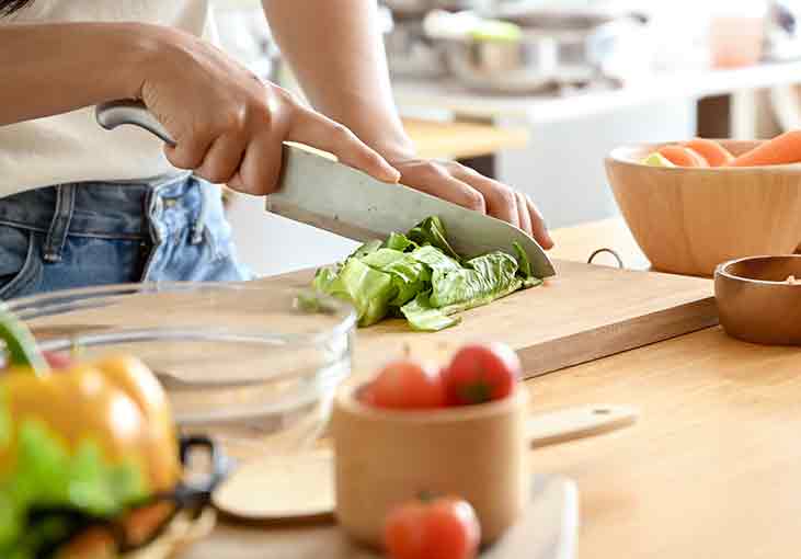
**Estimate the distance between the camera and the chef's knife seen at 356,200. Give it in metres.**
Relative to the camera, the chef's knife seen at 356,200 sits at a depth of 1.51 meters.

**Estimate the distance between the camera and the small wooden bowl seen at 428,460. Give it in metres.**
Relative to the camera, the small wooden bowl seen at 428,460 sits at a depth of 1.01 meters.

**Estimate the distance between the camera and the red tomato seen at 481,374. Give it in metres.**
Relative to the camera, the red tomato seen at 481,374 sits at a depth of 1.03 meters.

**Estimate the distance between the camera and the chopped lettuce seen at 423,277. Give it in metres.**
Relative to the camera, the chopped lettuce seen at 423,277 sits at a depth of 1.43 meters.

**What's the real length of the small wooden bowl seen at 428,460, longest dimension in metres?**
Based on the photo, the length of the small wooden bowl seen at 428,460 is estimated at 0.09 meters.

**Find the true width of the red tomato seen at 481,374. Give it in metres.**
The red tomato seen at 481,374 measures 0.04 meters across.

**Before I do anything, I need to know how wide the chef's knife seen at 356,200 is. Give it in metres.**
In reality, the chef's knife seen at 356,200 is 0.04 meters wide.

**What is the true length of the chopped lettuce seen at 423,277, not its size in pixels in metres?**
The estimate for the length of the chopped lettuce seen at 423,277 is 0.15 meters.

